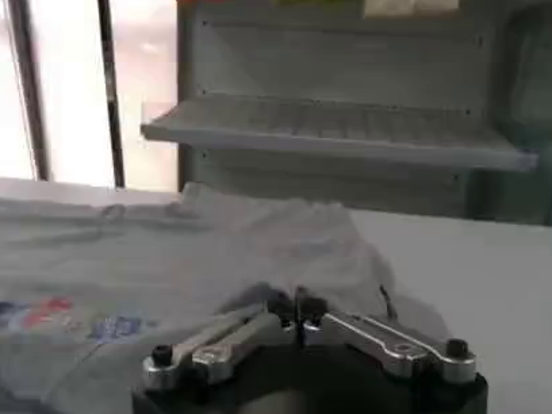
How far is pixel column 233, row 257 from where the picture was taken? Roughly is fine. Reply in plain English. In this image, the depth of pixel column 233, row 257 is roughly 0.39 metres.
what is distance of pixel column 518, row 275 to the camera
Roughly is fine. Reply in plain English. Relative to the camera, pixel column 518, row 275 sits at a depth of 0.39 metres.
Identify the one closer to the camera: pixel column 452, row 267 or pixel column 386, row 173. Reply in plain English. For pixel column 452, row 267 versus pixel column 386, row 173, closer to the camera is pixel column 452, row 267.
Pixel column 386, row 121 closer than 2.1 metres to the lens? yes
How far back from the lens is pixel column 349, row 115? Roughly is fine. Reply in plain English. Pixel column 349, row 115 sits 1.22 metres from the camera.
How far away does pixel column 348, row 99 sit from the point where this was shot? Roughly is fine. Reply in plain English. Measured from the camera, pixel column 348, row 99 is 1.34 metres away.
I'm wondering how far pixel column 233, row 257 is from pixel column 348, row 99. Roughly is fine. Reply in plain English. Measured point to point, pixel column 348, row 99 and pixel column 233, row 257 are 1.05 metres apart.
